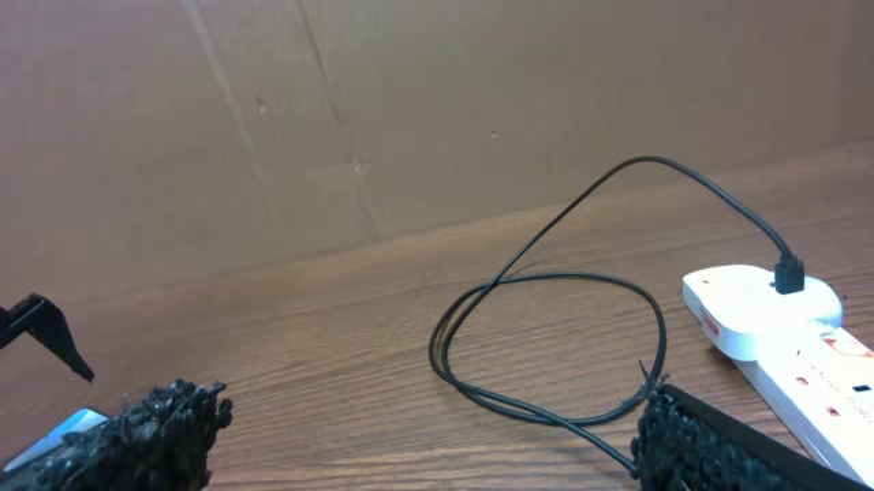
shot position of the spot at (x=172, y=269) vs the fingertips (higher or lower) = higher
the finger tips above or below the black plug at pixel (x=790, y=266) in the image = below
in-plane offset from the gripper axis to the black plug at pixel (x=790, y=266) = right: 21.2 cm, down: 5.0 cm
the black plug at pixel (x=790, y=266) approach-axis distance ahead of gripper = 16.2 cm
